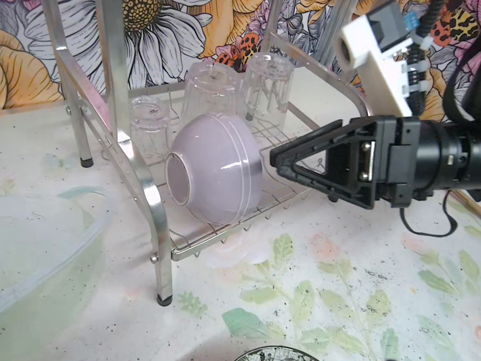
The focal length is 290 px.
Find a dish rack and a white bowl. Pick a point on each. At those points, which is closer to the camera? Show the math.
Dish rack: pixel (110, 117), depth ≈ 22.0 cm
White bowl: pixel (214, 159), depth ≈ 26.7 cm
Compare the depths: 22.0 < 26.7
Closer to the camera: dish rack
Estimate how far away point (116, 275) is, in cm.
32.5
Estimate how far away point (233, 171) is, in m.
0.269
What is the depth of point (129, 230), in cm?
36.4
